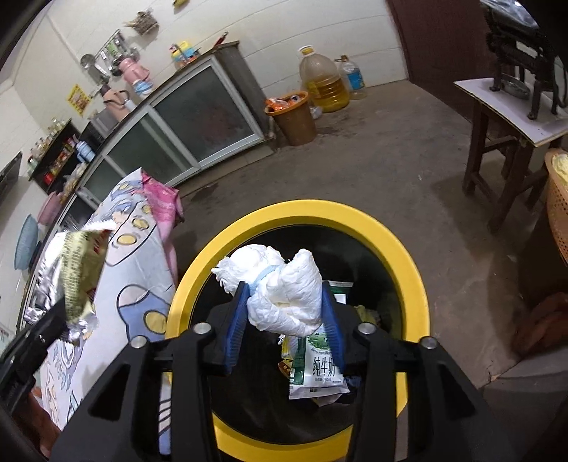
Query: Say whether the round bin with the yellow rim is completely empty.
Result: No, there are packets inside it.
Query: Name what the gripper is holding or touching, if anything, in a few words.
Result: A crumpled white plastic bag or wrapper
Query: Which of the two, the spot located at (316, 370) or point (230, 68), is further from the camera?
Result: Point (230, 68).
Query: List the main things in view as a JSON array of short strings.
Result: ["robot gripper", "crumpled white plastic", "yellow-rimmed black bin", "green and white packet", "patterned cloth", "pink cloth", "cabinet with dark panels", "large bottle of yellow liquid", "smaller bottle", "brown waste container", "small wooden table", "wall shelf"]
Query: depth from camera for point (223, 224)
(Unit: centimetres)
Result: Around 110.4 cm.
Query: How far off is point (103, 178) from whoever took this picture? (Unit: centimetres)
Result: Around 130.9 cm.
